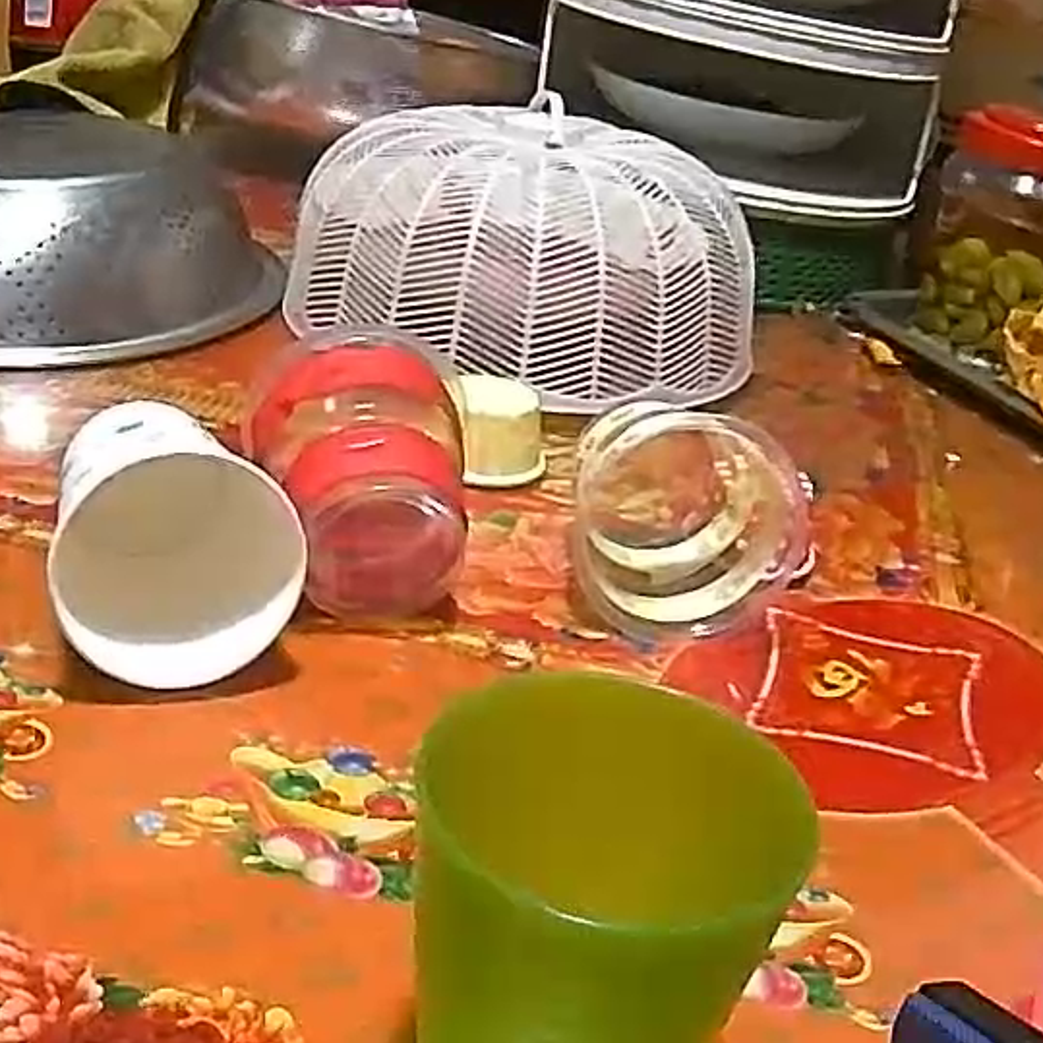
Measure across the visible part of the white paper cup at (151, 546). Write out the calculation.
True size ≈ 6.9 cm
Edges: (52, 533), (307, 569)
Apparent size = √((307 − 52)² + (569 − 533)²) = 258 px
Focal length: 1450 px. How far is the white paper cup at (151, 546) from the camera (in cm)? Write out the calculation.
Depth = focal length × true size / apparent size = 1450 × 6.9 / 258 = 38.8 cm
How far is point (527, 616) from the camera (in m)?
0.454
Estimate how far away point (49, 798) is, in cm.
35.4
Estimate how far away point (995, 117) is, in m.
0.645
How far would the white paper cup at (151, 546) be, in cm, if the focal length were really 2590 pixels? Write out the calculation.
Depth = focal length × true size / apparent size = 2590 × 6.9 / 258 = 69.3 cm
